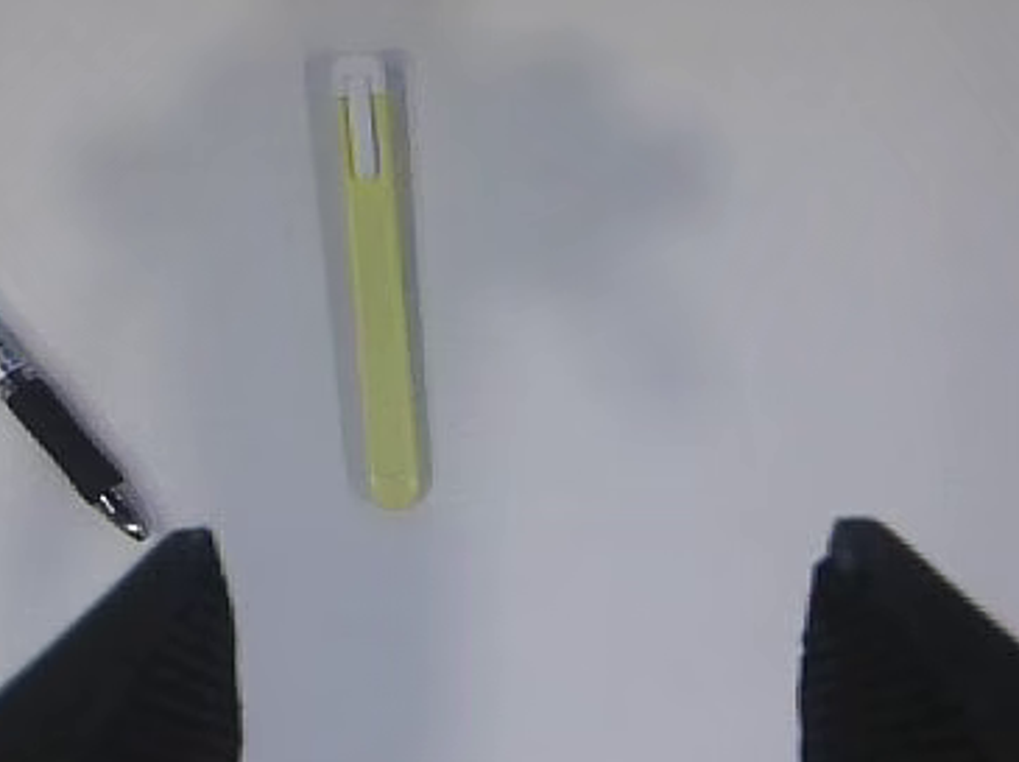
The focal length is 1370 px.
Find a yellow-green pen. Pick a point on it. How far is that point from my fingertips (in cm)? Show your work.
Where the fingertips would meet: pixel (508, 563), depth ≈ 12.1 cm
Yellow-green pen: pixel (378, 280), depth ≈ 38.2 cm
Ahead = object depth − fingertip depth = 38.2 − 12.1 = 26.1 cm
Right of the fingertips ≈ -3.9 cm
Down from the fingertips ≈ -2.4 cm
Total distance = √(ahead² + right² + down²) = √(26.1² + (-3.9)² + (-2.4)²) = 26.5 cm
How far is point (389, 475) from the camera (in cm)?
37.6
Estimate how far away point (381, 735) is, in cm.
37.3
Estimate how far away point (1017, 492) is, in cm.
37.7
